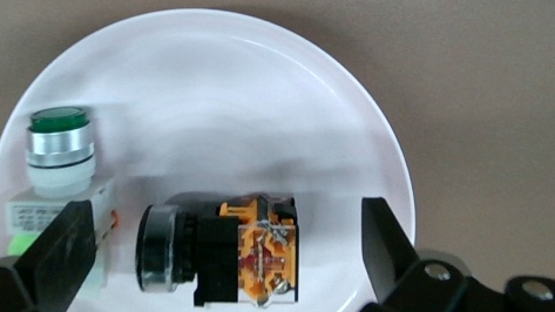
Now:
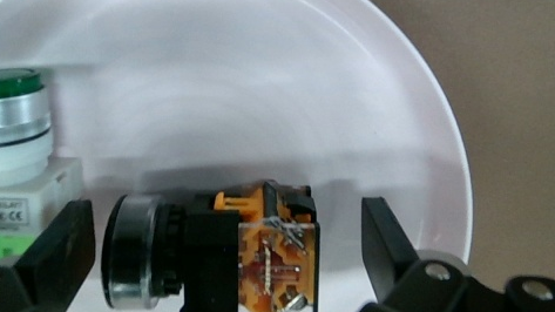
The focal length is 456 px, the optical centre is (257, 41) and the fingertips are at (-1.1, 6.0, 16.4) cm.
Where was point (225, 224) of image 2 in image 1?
[228, 226]
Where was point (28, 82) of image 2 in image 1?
[78, 119]
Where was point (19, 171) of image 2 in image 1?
[71, 187]
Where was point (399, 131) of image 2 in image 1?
[359, 155]
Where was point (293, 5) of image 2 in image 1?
[278, 58]
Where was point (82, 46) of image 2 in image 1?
[117, 90]
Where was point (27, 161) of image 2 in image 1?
[77, 179]
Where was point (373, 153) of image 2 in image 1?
[341, 171]
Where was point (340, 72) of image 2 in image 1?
[314, 109]
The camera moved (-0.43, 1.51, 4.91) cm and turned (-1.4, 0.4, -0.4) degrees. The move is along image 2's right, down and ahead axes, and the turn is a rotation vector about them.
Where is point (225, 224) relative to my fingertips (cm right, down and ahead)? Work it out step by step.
Same point in image 1: (228, 226)
Lens distortion: small
Without the rotation = (228, 226) rotated by (1.4, -0.4, 0.4) degrees = (224, 213)
Shift in y = 213 - 224 = -11 px
Pixels from centre = 213 - 41 = 172 px
Depth = (focal length * move down - pixels from centre * move ahead) / shift = (456 * 1.51 - 172 * 4.91) / (-11) = (688.56 - 844.52) / (-11) = -155.96 / (-11) = 14.2 cm
Right of the camera = (x - centre x) * depth / focal length = (225 - 257) * 14.2 / 456 = -1.0 cm
Down from the camera = (y - centre y) * depth / focal length = (224 - 41) * 14.2 / 456 = 5.7 cm
From the fingertips = (right, down, depth) - fingertips = (-1.0, 5.7, 14.2) - (-1.1, 6.0, 16.4) = (0.1, -0.3, -2.2) cm
Would the fingertips close on that exact spot? yes
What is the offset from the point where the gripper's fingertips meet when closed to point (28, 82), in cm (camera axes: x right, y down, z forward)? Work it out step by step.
Same point in image 1: (78, 119)
Lens distortion: small
Without the rotation = (78, 119) rotated by (1.4, -0.4, 0.4) degrees = (75, 107)
Shift in x = 75 - 28 = 47 px
Pixels from centre = 75 - 257 = -182 px
Depth = (focal length * move right - pixels from centre * move ahead) / shift = (456 * (-0.43) - (-182) * 4.91) / 47 = (-196.08 - (-893.62)) / 47 = 697.54 / 47 = 14.8 cm
Right of the camera = (x - centre x) * depth / focal length = (28 - 257) * 14.8 / 456 = -7.4 cm
Down from the camera = (y - centre y) * depth / focal length = (82 - 41) * 14.8 / 456 = 1.3 cm
From the fingertips = (right, down, depth) - fingertips = (-7.4, 1.3, 14.8) - (-1.1, 6.0, 16.4) = (-6.3, -4.7, -1.6) cm
Would the fingertips close on that exact spot? no
